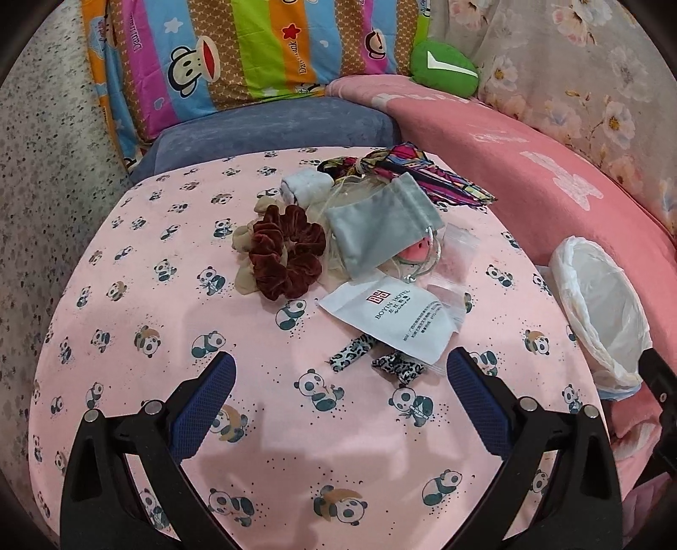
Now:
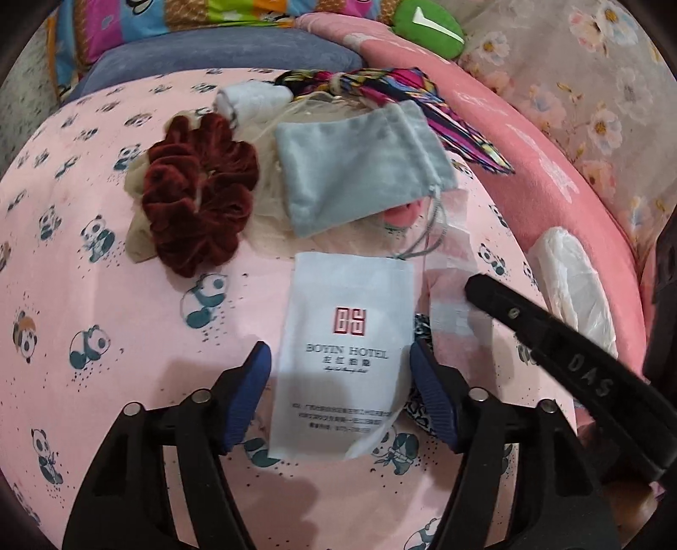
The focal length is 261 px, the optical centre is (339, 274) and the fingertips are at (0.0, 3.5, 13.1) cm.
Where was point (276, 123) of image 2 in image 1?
[327, 207]
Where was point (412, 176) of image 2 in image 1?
[413, 225]
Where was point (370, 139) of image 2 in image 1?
[385, 207]
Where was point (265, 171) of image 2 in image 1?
[328, 241]
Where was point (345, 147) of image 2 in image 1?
[372, 216]
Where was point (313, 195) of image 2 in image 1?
[358, 251]
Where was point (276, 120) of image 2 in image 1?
[327, 203]
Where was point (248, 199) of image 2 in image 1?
[319, 261]
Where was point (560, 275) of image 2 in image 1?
[569, 278]
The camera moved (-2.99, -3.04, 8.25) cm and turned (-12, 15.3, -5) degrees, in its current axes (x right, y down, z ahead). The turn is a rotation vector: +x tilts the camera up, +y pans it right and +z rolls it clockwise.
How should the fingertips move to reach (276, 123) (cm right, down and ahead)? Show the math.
In image 1: (327, 207)
Lens distortion: too large to triangulate
Estimated depth ≈ 14.6 cm
Right of the camera ≈ -4.1 cm
Down from the camera ≈ -9.8 cm
From the fingertips = (right, down, depth) - fingertips = (-4.1, -9.8, 14.6) - (0.0, 3.5, 13.1) = (-4.1, -13.3, 1.5) cm
Between the fingers? no
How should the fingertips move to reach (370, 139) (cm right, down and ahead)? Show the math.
In image 1: (385, 207)
Lens distortion: noticeable, but triangulation still works here
Without the rotation = (385, 207) rotated by (12, -15.3, 5) degrees = (324, 147)
Disparity in x = 324 - 370 = -46 px
Pixels from centre = 324 - 339 = -15 px
Depth = (focal length · move right - pixels from centre · move ahead) / disparity = (261 · (-2.99) - (-15) · 8.25) / (-46) = (-780.39 - (-123.75)) / (-46) = -656.64 / (-46) = 14.3 cm
Right of the camera ≈ 1.9 cm
Down from the camera ≈ -8.2 cm
From the fingertips = (right, down, depth) - fingertips = (1.9, -8.2, 14.3) - (0.0, 3.5, 13.1) = (1.9, -11.7, 1.2) cm
Between the fingers? no
